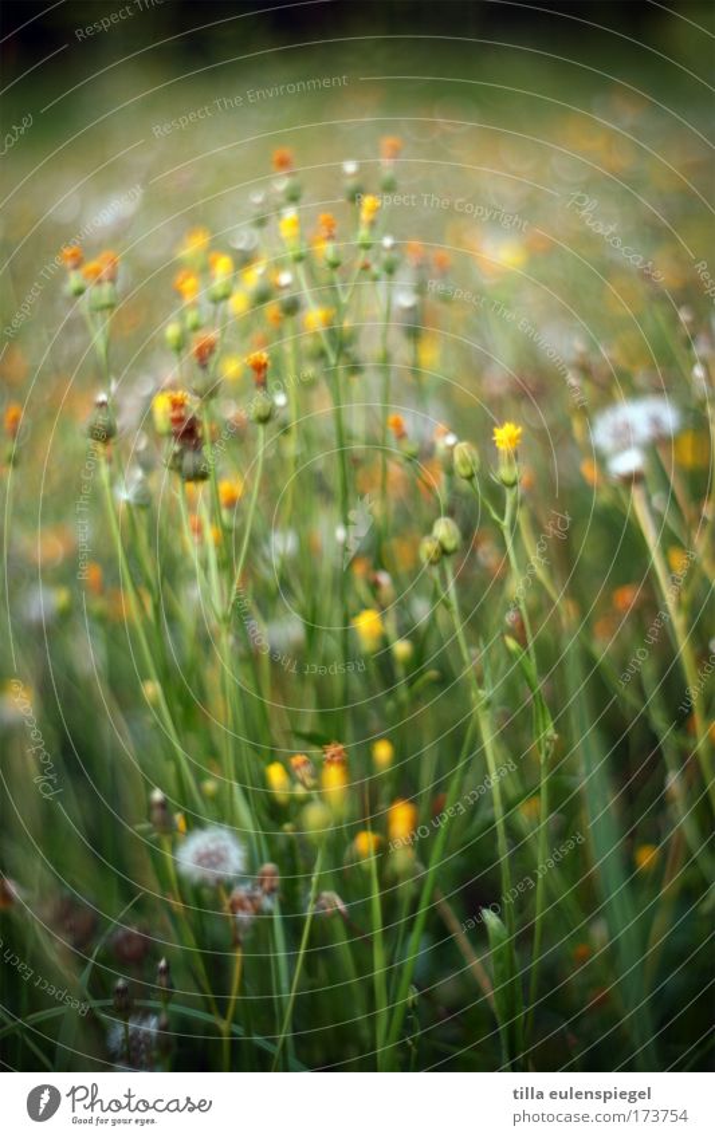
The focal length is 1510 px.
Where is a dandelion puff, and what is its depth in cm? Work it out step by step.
Location: (635, 424)
Edges: (593, 436), (679, 412)
Size in the image = √((679 - 593)² + (436 - 412)²) = 89 px
Physical size ≈ 3.7 cm
Depth = focal length · physical size / size in the image = 1510 · 3.7 / 89 = 62.8 cm
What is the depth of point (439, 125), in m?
0.771
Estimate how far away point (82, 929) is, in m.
0.582
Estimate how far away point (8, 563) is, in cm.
64.6
